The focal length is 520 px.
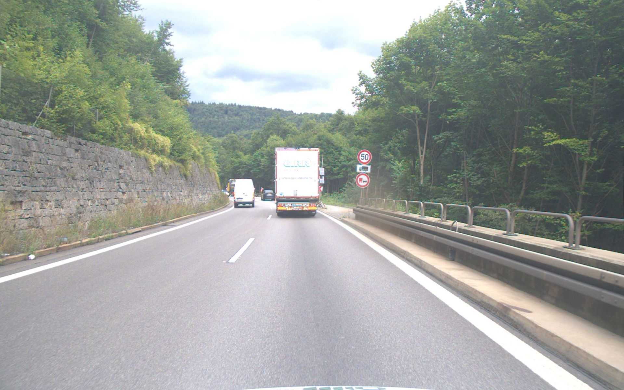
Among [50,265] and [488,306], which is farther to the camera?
[50,265]

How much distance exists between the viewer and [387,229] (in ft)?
62.6

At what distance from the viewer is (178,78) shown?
69.9m

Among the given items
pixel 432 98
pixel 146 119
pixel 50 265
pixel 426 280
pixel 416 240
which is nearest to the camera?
pixel 426 280

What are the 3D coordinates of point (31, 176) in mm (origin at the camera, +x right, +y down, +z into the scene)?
(-7911, -409, 14509)

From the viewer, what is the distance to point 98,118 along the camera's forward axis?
2209 centimetres

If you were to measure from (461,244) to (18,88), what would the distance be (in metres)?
13.3

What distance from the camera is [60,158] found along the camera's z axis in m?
16.7

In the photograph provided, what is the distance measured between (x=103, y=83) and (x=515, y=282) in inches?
839

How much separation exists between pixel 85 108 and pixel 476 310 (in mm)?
17709

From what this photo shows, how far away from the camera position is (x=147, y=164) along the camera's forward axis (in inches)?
1065

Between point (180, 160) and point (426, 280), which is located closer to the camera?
point (426, 280)

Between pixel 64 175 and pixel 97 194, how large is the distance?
8.27 feet

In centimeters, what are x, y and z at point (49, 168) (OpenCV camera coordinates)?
(-801, -68, 1572)

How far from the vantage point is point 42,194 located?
588 inches

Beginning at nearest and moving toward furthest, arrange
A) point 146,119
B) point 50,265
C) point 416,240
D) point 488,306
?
point 488,306, point 50,265, point 416,240, point 146,119

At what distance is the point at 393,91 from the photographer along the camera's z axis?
109 ft

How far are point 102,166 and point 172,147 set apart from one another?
600 inches

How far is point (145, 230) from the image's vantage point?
20.9m

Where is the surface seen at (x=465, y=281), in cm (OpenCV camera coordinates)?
(231, 133, 814)

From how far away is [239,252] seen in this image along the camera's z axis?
43.8 ft

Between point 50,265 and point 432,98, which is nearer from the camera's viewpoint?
point 50,265

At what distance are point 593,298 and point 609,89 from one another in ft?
46.9
